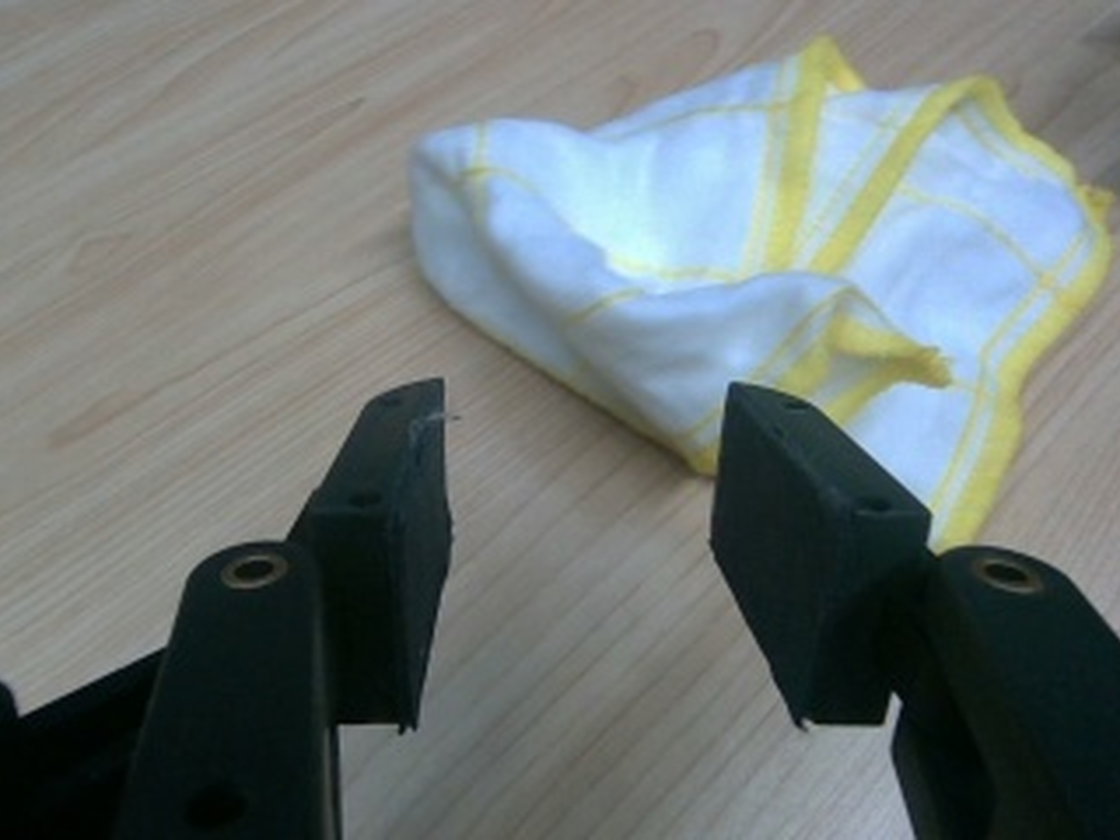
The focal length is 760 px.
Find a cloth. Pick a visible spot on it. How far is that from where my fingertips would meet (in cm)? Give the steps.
Where the fingertips would meet: pixel (583, 464), depth ≈ 11.2 cm
Cloth: pixel (820, 236), depth ≈ 18.4 cm
Forward = object depth − fingertip depth = 18.4 − 11.2 = 7.2 cm
Right of the fingertips ≈ 6.5 cm
Down from the fingertips ≈ -5.1 cm
Total distance = √(forward² + right² + down²) = √(7.2² + 6.5² + (-5.1)²) = 11.0 cm
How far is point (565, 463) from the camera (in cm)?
18.5
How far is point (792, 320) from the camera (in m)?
0.15
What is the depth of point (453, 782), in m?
0.15
